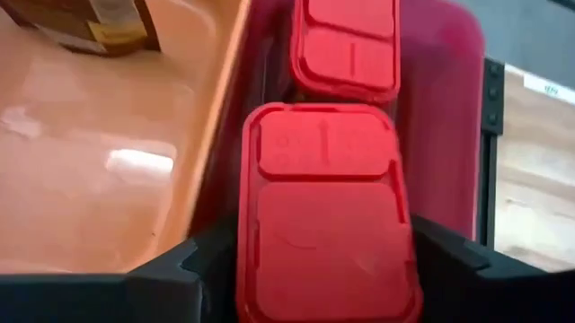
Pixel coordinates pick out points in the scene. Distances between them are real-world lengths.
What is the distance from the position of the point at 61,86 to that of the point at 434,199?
217 millimetres

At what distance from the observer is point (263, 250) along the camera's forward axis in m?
0.071

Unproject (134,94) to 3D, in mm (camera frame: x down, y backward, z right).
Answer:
(-42, -176, -95)

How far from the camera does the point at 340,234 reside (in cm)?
7.5

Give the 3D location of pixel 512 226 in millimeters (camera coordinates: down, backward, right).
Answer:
(51, -234, 179)

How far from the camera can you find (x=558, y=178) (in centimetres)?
25.7

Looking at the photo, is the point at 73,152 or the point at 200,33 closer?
the point at 73,152

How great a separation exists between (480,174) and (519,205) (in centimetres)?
5.9

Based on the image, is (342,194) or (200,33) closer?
(342,194)

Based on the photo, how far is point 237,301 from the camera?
6.9 cm

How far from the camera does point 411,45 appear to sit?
188 mm

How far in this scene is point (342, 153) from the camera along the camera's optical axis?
8.2 cm

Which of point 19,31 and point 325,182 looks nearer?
point 325,182

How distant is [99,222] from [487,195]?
0.258 metres

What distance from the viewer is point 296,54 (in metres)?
0.117

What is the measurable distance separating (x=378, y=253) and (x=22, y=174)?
18.0 cm

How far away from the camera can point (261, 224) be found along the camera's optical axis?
0.073 meters

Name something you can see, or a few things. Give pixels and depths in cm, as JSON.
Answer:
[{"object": "red-lidded container", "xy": [325, 211], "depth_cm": 7.7}]
